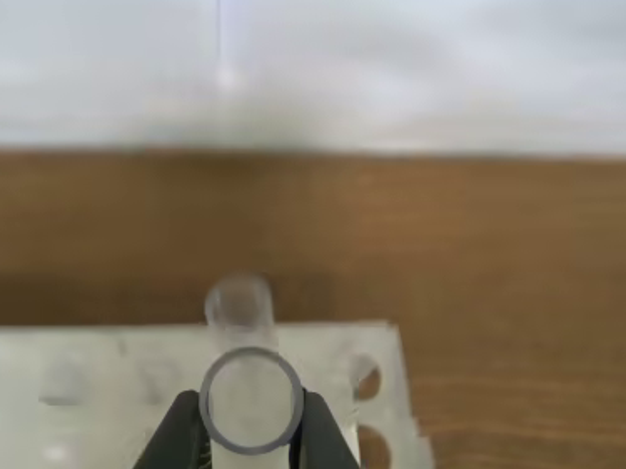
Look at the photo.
Q: depth of the spot at column 496, row 444
Report lengths in inches. Round it.
A: 10 inches from the camera.
Q: Where along the depth axis is the spot at column 555, row 438, counting from the camera? Report lengths in inches. Round it.
A: About 10 inches.
Q: Is it more than 20 inches from the camera to the spot at column 438, row 242? (Y/N)
A: N
Q: Quick one: depth of the spot at column 274, row 20? Report lengths in inches. Round it.
A: It's 10 inches away.
